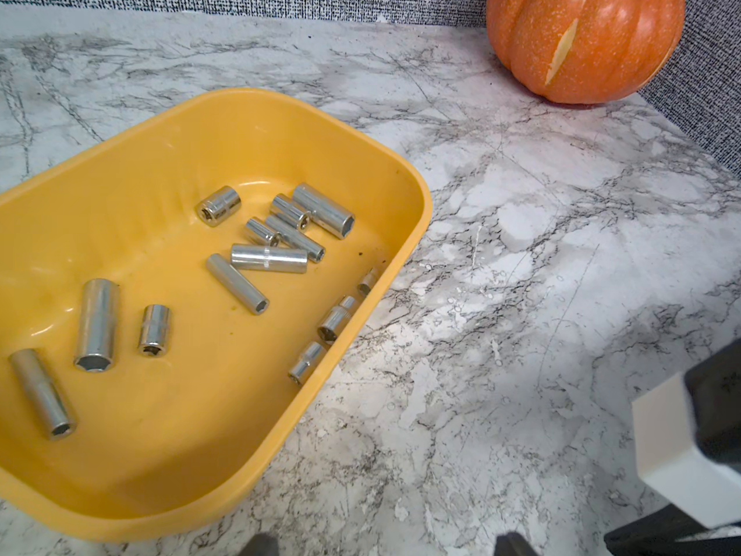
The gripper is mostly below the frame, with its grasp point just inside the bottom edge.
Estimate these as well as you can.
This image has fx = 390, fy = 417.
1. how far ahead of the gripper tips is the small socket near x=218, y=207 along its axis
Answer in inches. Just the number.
7.8
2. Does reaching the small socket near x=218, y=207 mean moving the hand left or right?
left
